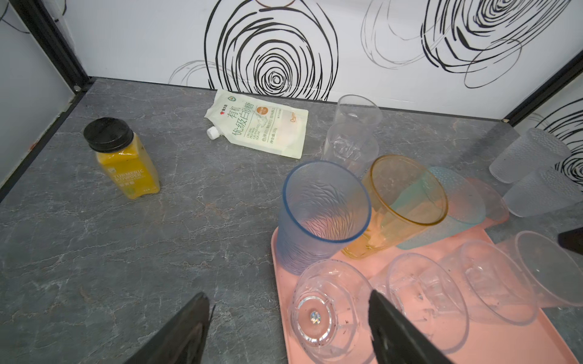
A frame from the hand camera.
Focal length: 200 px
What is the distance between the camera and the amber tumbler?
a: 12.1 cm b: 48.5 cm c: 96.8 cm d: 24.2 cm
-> d
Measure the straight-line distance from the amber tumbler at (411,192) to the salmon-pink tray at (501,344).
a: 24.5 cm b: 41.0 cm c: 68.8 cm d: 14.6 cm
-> a
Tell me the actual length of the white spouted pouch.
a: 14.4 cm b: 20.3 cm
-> b
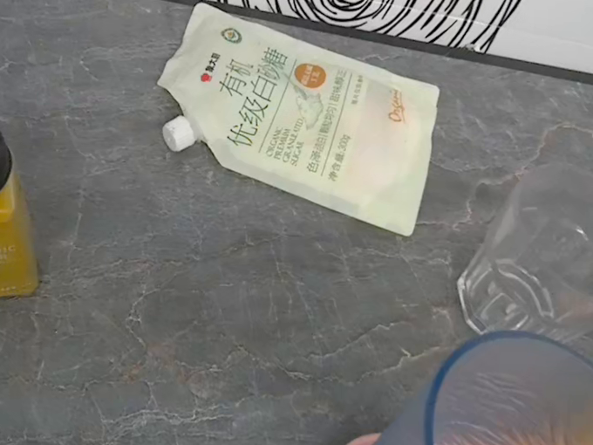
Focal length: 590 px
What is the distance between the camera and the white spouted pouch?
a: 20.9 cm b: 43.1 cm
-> b
